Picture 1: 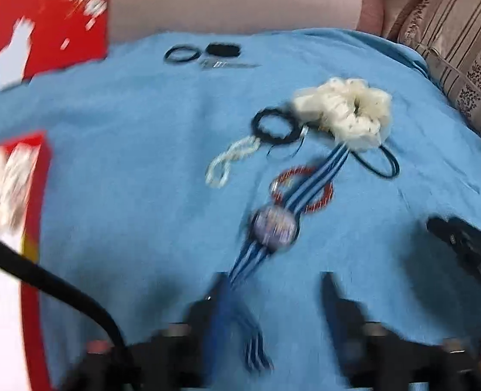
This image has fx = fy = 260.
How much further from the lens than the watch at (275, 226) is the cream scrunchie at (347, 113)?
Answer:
~5.9 centimeters
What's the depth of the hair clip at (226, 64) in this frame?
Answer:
~35.4 centimeters
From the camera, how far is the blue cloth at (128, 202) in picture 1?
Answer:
~21.7 centimeters
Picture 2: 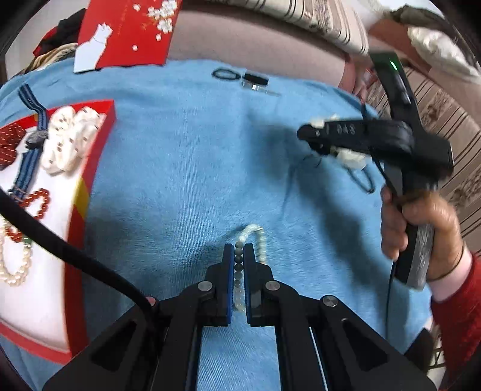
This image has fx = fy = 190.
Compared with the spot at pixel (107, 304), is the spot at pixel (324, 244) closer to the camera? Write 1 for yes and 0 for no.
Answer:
0
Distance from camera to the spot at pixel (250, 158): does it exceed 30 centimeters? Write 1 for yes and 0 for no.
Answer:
0
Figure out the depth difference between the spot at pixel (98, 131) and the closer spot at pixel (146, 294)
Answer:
~2.2 centimeters
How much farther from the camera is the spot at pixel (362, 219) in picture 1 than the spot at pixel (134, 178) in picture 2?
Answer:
8.4 centimeters
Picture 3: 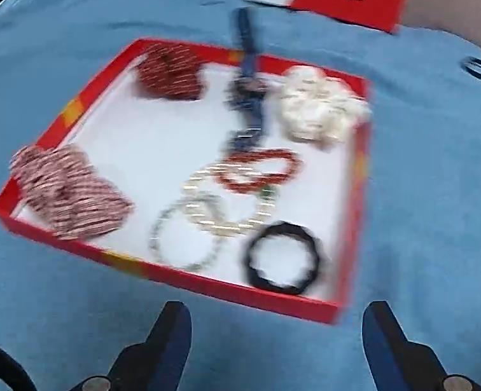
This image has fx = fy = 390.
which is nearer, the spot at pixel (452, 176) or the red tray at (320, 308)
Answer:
the red tray at (320, 308)
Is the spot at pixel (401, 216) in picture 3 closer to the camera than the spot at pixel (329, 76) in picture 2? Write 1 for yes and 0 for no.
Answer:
1
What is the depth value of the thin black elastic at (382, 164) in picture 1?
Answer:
~27.6 centimeters
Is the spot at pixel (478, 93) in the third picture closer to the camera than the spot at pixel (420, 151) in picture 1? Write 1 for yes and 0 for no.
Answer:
0
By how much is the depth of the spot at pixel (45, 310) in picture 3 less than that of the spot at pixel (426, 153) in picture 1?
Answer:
6.3 centimeters
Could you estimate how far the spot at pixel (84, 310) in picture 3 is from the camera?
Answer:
~23.6 centimeters
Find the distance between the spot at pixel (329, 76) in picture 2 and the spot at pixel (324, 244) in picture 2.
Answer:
~56.5 centimeters
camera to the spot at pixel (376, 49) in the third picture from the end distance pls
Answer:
~47.9 centimeters
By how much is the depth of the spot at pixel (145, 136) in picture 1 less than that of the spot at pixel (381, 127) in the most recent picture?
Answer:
11.1 centimeters
